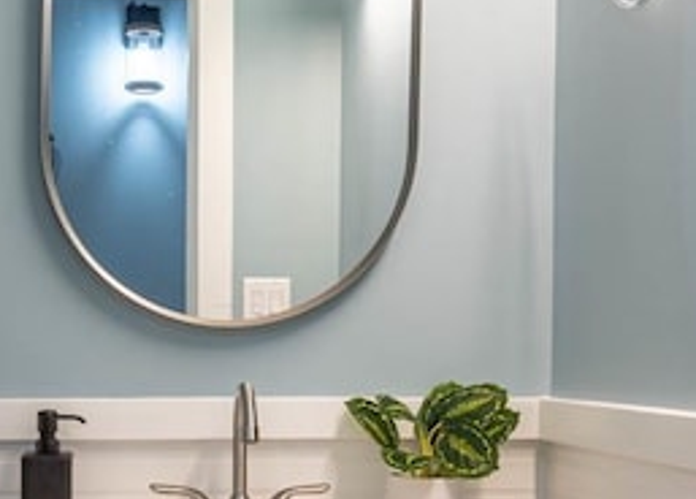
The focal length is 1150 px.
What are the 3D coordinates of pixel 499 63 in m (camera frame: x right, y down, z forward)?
(0.21, -0.26, 1.68)

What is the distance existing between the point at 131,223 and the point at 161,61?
225mm

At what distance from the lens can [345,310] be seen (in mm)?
1612

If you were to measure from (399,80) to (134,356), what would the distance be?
0.53 meters

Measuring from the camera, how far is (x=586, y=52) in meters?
1.58

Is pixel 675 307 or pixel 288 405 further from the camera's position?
pixel 288 405

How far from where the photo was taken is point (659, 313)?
1325mm

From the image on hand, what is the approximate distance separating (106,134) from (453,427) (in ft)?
1.99

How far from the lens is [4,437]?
1508 millimetres

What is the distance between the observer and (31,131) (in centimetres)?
156

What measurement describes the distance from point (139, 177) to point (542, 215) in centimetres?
57

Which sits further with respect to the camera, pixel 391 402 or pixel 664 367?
pixel 391 402

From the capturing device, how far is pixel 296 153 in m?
1.60

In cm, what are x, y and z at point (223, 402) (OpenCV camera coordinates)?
(-17, 21, 155)

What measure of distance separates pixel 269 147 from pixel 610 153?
0.44m

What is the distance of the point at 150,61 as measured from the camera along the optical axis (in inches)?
62.0

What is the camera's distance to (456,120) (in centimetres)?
166

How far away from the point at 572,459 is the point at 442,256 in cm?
33

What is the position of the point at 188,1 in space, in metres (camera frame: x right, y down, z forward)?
(-0.22, -0.34, 1.59)

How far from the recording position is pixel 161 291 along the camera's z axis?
1.56 meters

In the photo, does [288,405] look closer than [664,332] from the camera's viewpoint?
No
